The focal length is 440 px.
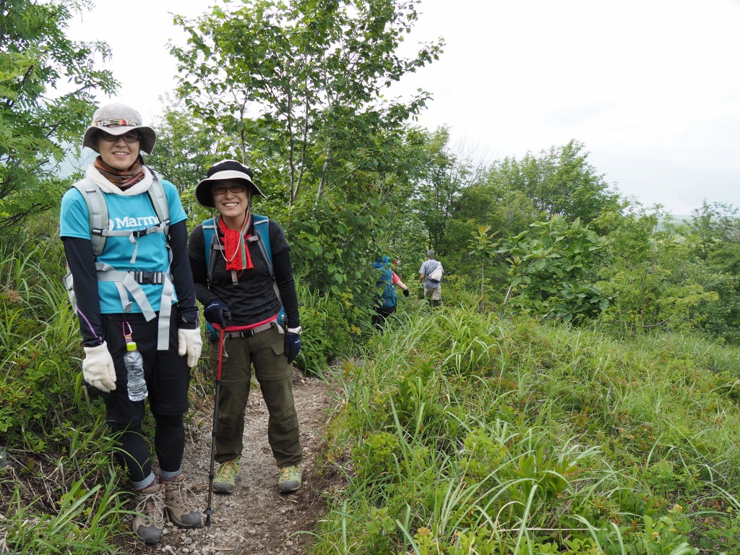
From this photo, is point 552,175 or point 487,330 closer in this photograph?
point 487,330

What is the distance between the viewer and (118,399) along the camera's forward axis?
7.46 feet

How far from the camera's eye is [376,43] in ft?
17.9

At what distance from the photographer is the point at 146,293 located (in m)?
2.25

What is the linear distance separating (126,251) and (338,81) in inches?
149

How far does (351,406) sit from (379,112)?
12.7 feet

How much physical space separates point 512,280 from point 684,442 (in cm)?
409

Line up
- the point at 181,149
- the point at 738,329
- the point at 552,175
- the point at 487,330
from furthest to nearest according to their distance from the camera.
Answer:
the point at 552,175 > the point at 181,149 > the point at 738,329 > the point at 487,330

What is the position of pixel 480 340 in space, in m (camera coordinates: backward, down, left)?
(-4.07, 0.57, -1.01)

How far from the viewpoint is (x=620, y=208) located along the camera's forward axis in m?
10.4

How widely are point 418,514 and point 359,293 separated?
12.8 ft

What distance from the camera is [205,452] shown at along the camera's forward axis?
3344 millimetres

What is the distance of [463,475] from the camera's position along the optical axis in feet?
7.62

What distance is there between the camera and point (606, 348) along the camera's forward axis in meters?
4.93

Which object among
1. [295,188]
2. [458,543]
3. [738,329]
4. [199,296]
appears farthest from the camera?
[738,329]

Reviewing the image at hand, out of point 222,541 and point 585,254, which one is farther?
point 585,254

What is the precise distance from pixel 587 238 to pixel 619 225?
4.67 ft

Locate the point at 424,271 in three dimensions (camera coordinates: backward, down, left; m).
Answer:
(-10.99, -0.15, -1.35)

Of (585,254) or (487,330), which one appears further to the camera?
(585,254)

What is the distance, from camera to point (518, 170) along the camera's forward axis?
40.8 meters

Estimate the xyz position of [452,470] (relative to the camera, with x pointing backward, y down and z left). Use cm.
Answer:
(-249, 108, -46)

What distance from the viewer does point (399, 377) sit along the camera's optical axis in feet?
11.9

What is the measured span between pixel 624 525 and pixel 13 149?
4.00 m
